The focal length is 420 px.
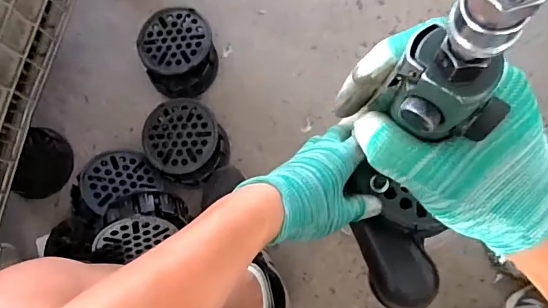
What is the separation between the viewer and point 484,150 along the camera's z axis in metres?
0.219

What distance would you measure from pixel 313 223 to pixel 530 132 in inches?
6.92

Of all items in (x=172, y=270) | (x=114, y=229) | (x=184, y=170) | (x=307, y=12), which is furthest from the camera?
(x=307, y=12)

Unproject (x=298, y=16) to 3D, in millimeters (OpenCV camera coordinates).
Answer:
(43, -252, 798)

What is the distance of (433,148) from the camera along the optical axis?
0.734 ft

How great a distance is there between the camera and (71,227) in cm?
71.4

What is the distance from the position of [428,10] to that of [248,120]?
1.244 feet

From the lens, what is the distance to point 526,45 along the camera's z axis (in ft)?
2.478

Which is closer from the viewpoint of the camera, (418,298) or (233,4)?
(418,298)

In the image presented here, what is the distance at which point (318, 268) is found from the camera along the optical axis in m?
0.714

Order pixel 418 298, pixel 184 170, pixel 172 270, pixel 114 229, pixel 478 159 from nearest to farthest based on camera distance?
pixel 478 159, pixel 172 270, pixel 418 298, pixel 114 229, pixel 184 170

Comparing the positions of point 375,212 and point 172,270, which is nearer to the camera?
point 172,270

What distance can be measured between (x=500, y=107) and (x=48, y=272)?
0.304m

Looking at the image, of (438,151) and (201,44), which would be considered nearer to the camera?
(438,151)

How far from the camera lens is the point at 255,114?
0.772 m

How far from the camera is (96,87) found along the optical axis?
81.0 centimetres

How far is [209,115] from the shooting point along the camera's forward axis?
0.726m

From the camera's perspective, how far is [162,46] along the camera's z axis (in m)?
0.755

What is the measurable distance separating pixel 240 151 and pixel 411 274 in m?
0.401

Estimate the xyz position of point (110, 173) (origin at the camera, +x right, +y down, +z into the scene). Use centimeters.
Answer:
(-28.3, 3.6, 70.8)

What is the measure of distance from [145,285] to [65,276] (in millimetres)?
95

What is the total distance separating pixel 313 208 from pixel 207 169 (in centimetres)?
40.2

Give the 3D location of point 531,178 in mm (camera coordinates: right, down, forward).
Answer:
(135, 14, 226)
